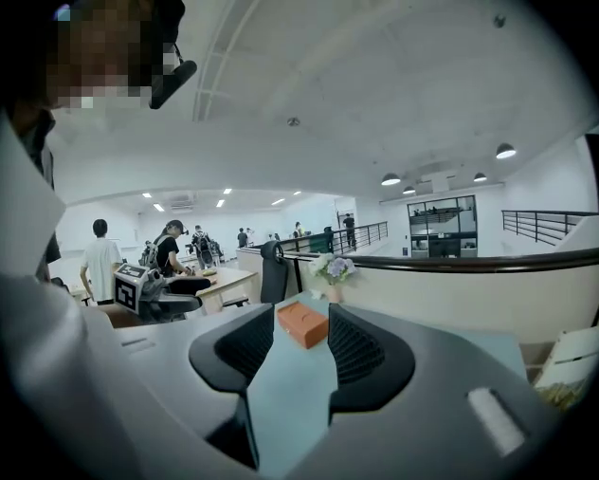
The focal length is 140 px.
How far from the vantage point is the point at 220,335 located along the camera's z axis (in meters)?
0.059

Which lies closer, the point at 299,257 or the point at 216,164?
the point at 299,257

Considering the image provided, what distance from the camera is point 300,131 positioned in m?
2.833

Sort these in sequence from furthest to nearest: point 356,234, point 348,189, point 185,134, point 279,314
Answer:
point 356,234 → point 348,189 → point 185,134 → point 279,314

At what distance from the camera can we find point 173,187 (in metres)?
1.733

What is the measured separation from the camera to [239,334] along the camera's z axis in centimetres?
7.1

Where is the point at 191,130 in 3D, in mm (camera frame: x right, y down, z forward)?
(-1879, -1867, 1727)

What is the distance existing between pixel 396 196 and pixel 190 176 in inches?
302.40

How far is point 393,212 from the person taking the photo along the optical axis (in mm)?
6174

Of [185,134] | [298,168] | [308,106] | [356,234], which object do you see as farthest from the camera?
[356,234]

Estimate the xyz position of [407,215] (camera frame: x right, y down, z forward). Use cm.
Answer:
(512.6, -111.8, 574.4)

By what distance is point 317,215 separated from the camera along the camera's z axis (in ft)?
18.955

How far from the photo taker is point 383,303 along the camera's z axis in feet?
2.032

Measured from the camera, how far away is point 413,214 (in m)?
5.536

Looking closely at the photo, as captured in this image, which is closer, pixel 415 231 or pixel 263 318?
pixel 263 318

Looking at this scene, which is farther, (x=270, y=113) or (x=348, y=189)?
(x=348, y=189)

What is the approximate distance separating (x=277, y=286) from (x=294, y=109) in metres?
3.107

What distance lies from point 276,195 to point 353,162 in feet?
11.127

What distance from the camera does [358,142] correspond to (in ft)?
10.605

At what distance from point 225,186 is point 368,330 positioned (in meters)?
2.736

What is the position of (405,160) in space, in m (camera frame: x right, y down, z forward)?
(3.691, -2.745, 3.852)

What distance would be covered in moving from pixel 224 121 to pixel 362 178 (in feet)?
14.571

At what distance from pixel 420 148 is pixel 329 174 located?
10.278 ft
